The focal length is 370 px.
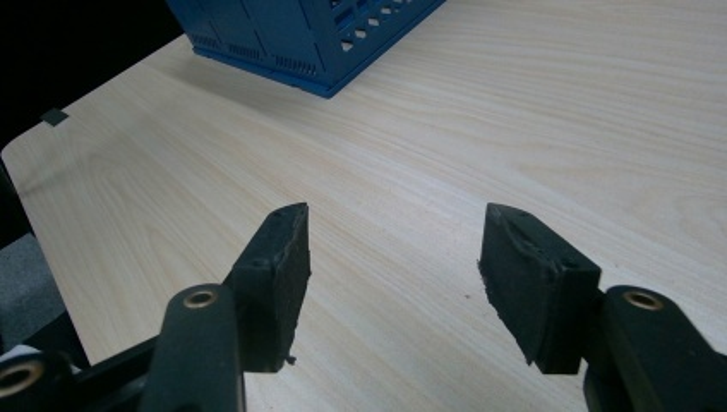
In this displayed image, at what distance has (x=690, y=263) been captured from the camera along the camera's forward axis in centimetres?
16.2

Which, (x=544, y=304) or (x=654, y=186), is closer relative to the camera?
(x=544, y=304)

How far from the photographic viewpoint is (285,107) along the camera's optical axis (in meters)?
0.32

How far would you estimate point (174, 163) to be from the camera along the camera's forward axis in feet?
1.02

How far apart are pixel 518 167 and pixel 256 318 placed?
0.19 metres

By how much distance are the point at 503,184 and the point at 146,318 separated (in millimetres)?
222

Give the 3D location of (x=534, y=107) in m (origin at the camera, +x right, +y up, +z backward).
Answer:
(0.114, 0.066, -0.248)

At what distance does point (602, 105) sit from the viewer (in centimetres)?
23.4

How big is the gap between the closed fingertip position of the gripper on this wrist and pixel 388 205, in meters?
0.11

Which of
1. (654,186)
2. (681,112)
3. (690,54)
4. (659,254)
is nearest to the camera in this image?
(659,254)

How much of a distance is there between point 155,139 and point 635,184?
37.1cm

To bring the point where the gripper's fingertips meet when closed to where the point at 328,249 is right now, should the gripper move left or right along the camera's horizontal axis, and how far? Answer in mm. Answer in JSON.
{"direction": "left", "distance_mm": 29}

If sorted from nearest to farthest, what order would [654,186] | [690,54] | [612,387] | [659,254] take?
1. [612,387]
2. [659,254]
3. [654,186]
4. [690,54]

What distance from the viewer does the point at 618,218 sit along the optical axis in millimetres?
183

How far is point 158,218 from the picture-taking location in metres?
0.27

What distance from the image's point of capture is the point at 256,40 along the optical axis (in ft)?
1.11

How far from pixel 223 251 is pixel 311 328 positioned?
86 mm

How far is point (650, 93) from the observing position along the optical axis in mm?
230

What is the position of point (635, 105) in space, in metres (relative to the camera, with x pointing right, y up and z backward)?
(0.167, 0.062, -0.227)

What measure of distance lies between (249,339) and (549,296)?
58 millimetres

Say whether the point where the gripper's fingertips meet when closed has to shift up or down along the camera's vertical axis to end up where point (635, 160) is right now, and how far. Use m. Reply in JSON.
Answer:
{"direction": "up", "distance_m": 0.031}

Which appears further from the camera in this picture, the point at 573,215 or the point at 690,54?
the point at 690,54

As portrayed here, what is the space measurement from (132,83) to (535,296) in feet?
1.66

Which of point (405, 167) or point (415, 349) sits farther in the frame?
point (405, 167)

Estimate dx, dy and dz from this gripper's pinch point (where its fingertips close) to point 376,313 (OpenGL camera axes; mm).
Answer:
(-2, -47, -72)

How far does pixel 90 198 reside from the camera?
0.31 metres

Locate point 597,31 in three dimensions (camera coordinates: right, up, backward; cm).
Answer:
(18.0, 13.3, -28.3)
